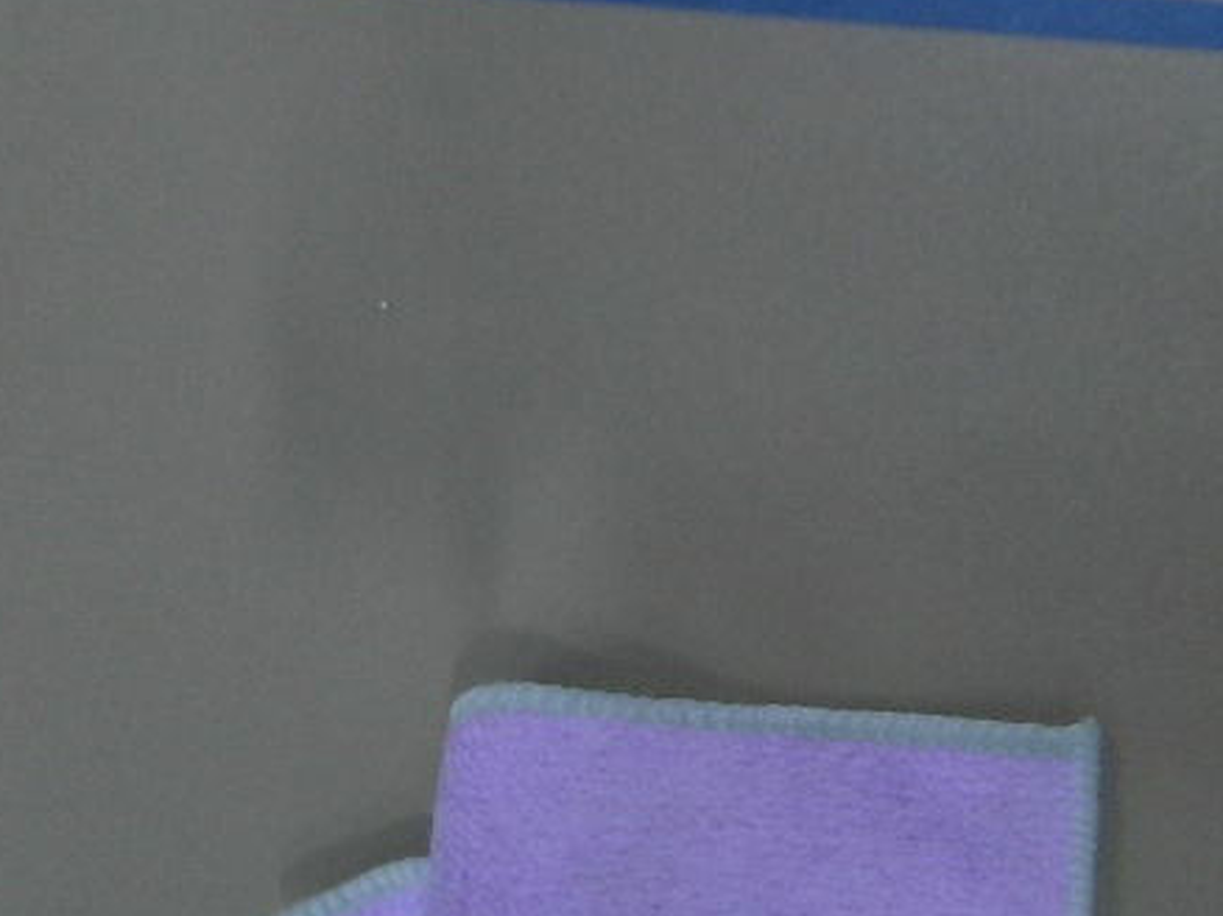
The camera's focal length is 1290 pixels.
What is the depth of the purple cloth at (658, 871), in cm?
24.0
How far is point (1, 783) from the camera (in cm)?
26.6
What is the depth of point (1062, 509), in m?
0.243
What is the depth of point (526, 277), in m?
0.258
